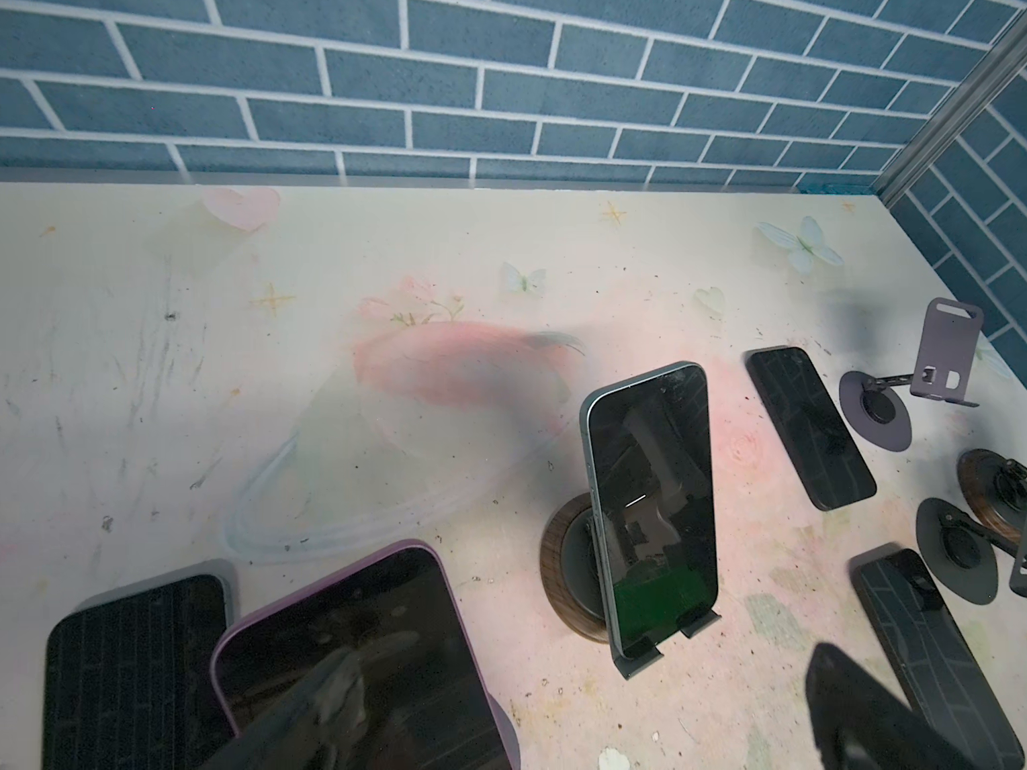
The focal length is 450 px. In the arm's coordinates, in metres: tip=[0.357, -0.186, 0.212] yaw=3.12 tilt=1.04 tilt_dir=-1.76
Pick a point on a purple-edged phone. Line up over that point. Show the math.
Purple-edged phone: at (380, 609)
Spot straight below the gripper: (476, 691)
Offset right in the image: about -0.047 m
Offset up in the image: about 0.021 m
Image right, in the arm's axes = (cos(yaw), sin(yaw)) = (cos(3.12), sin(3.12)) = (-1.000, 0.022)
Image up, in the arm's axes = (-sin(yaw), cos(yaw)) = (-0.022, -1.000)
Move = offset right * image right + offset up * image up = -0.047 * (-1.000, 0.022) + 0.021 * (-0.022, -1.000) = (0.047, -0.022) m
New position = tip + move = (0.357, -0.186) + (0.047, -0.022) = (0.404, -0.208) m
Distance to move = sqrt(0.047^2 + (-0.022)^2) = 0.052 m
Already lined up (within 0.02 m)? 0.052 >= 0.02, so no
